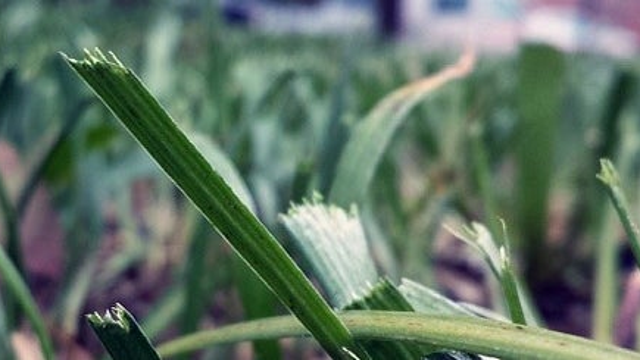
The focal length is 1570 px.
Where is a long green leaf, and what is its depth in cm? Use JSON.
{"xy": [383, 132], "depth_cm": 24.8}
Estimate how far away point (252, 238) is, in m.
0.20
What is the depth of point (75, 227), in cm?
31.4
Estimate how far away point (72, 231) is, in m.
0.32
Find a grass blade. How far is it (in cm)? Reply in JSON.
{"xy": [536, 150], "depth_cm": 36.0}
